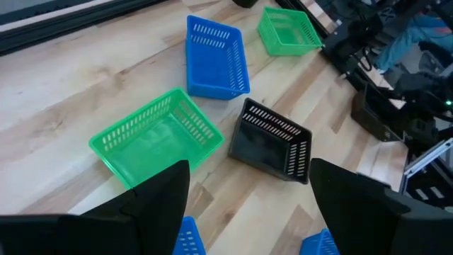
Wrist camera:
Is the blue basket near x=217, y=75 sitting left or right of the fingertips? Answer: left
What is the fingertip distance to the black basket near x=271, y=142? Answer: 0.375 m
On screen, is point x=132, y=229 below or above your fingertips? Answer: below
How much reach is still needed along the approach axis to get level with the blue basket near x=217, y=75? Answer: 0.392 m
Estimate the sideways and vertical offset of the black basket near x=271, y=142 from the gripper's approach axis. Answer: 0.077 m right / 0.132 m down
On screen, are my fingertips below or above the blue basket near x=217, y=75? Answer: below
